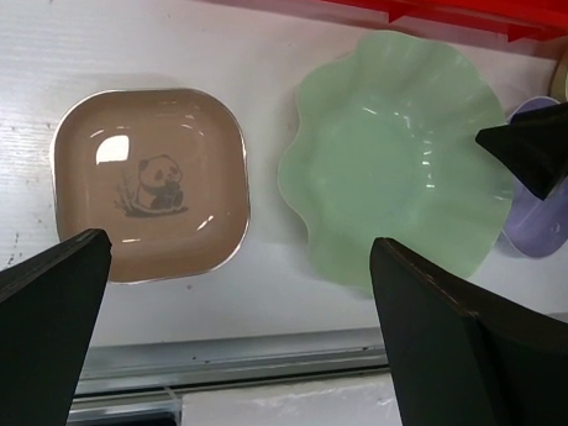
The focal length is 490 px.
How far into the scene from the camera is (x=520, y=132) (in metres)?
0.394

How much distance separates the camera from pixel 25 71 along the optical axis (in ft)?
1.144

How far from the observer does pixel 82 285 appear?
0.414 feet

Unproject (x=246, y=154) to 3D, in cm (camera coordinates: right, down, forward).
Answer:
(-3.3, -5.0, 41.6)

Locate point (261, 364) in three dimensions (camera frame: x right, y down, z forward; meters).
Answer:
(-0.021, 0.135, 0.437)

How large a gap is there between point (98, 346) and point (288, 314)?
0.162 meters

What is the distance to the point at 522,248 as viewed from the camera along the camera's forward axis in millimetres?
516

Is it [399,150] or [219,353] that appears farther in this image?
[399,150]

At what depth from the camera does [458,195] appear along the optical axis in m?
0.465

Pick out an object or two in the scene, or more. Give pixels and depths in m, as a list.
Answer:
- pinkish-beige rounded-square dish (150, 184): 0.385 m

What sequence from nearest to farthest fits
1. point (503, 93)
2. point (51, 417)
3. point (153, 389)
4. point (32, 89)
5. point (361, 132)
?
point (51, 417) → point (32, 89) → point (153, 389) → point (361, 132) → point (503, 93)

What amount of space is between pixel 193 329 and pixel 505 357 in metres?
0.361

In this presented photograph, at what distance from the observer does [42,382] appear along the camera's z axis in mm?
105

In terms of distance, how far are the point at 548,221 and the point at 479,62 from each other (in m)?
0.184

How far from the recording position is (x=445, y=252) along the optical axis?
451mm

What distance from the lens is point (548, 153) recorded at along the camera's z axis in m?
0.384

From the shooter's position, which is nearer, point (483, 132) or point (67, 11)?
point (67, 11)

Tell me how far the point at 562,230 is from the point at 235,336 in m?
0.357
